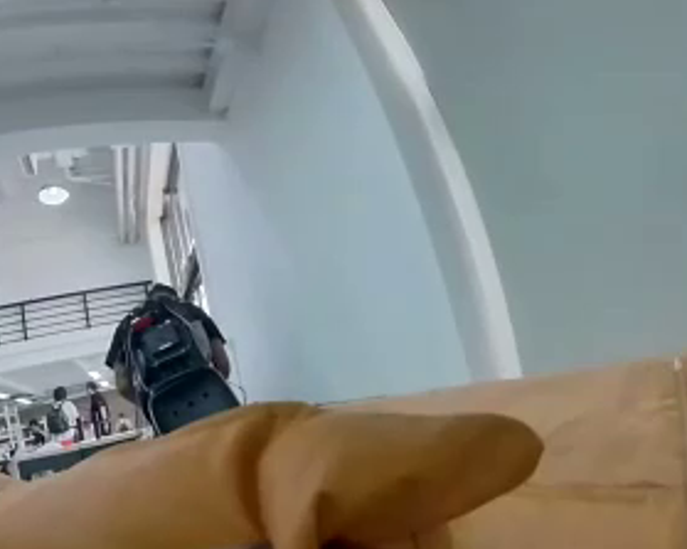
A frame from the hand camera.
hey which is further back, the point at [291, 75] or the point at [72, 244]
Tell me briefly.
The point at [72, 244] sits farther back.
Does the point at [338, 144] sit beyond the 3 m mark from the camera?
No
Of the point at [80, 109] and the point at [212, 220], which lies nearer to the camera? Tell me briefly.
The point at [80, 109] is closer to the camera.
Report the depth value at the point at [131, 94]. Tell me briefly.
Around 1.82 m.
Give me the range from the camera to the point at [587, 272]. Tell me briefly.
Around 0.80 m.
